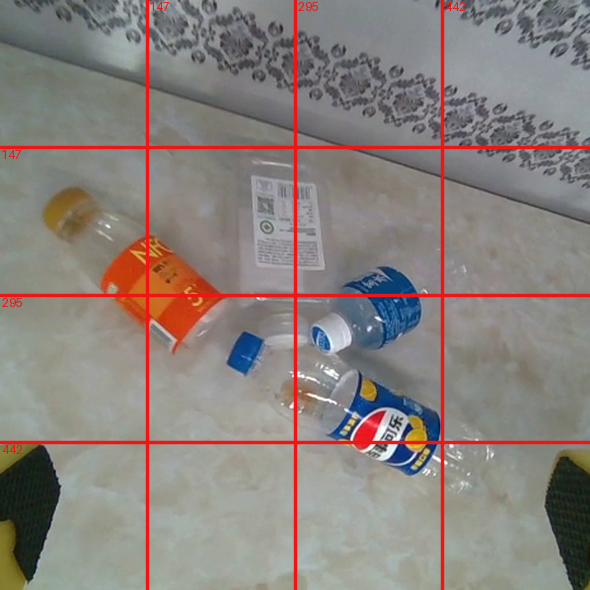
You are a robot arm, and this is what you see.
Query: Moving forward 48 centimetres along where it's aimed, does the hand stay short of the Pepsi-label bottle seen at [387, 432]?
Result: No.
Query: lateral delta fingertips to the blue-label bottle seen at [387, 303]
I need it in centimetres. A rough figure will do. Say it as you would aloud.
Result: Seven centimetres to the right.
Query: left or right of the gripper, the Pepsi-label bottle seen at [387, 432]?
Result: Right.
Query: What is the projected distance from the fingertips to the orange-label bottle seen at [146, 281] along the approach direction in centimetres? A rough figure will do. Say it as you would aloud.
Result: Twenty-five centimetres.
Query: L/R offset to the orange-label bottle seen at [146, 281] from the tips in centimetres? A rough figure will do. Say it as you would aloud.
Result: Eleven centimetres to the left.
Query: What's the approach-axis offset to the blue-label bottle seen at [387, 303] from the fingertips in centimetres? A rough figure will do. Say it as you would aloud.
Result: Thirty centimetres.
